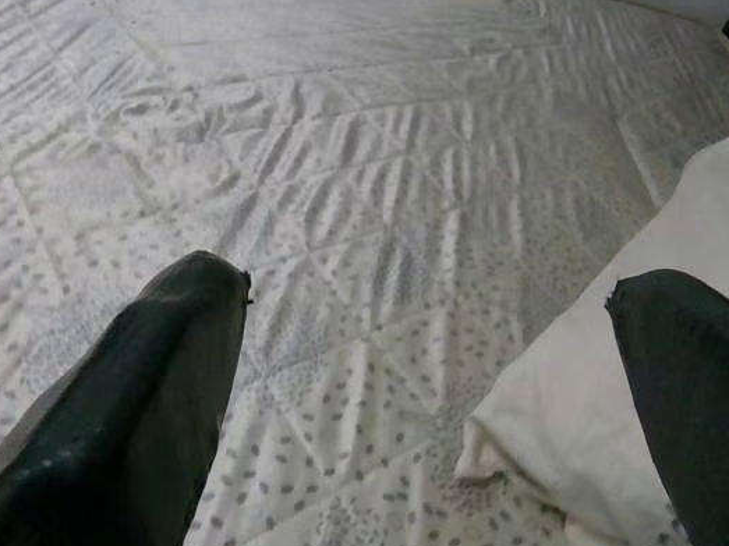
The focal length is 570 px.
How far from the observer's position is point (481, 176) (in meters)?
0.658

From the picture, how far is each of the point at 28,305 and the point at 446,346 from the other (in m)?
0.327

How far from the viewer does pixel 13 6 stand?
696 mm

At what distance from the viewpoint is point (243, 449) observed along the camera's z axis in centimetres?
39.2

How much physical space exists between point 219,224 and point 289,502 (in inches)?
10.13

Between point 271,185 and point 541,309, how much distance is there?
291 mm

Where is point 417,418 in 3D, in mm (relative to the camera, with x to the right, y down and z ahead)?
(41, 111, 434)

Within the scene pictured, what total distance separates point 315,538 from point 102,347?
33.6cm

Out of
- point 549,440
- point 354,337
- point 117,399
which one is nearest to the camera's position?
point 117,399

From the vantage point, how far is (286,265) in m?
0.506

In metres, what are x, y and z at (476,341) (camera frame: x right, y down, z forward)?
(0.098, 0.060, 0.495)

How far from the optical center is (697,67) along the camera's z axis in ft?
3.314

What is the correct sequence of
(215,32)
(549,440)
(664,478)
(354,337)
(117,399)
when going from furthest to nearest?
(215,32)
(354,337)
(549,440)
(664,478)
(117,399)

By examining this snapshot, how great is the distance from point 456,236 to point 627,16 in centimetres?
83.5

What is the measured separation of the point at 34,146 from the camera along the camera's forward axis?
1.787 feet

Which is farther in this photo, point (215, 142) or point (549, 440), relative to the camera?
point (215, 142)

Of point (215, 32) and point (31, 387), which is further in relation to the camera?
point (215, 32)

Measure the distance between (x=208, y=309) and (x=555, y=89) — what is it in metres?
0.873

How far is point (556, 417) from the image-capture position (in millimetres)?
369

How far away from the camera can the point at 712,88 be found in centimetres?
96.7

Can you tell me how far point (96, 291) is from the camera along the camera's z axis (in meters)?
0.451

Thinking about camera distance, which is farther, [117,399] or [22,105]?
[22,105]

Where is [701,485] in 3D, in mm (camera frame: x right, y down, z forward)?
(46, 29, 77)
